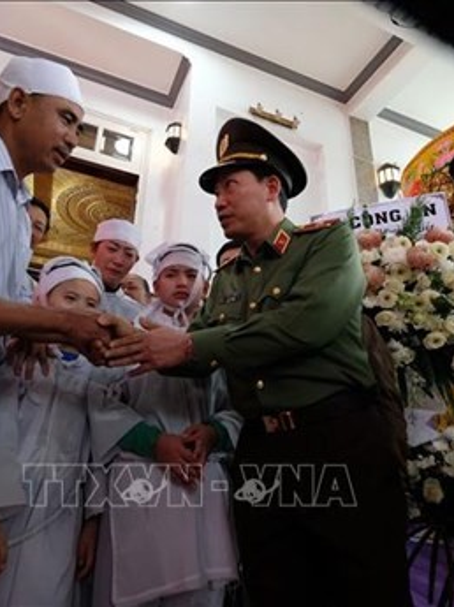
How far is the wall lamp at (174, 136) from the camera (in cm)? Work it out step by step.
Opposite edges: (175, 121), (172, 153)
Physical span ≈ 31.7 cm
Span in pixels = √((175 - 172)² + (153 - 121)²) = 32 px
Focal length ≈ 470 px
Depth = focal length × physical span / span in pixels = 470 × 31.7 / 32 = 465.6 cm
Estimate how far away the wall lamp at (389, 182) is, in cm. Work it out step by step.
Opposite edges: (388, 162), (388, 198)
Physical span ≈ 39.5 cm
Span in pixels = 198 - 162 = 36 px
Depth = focal length × physical span / span in pixels = 470 × 39.5 / 36 = 515.7 cm
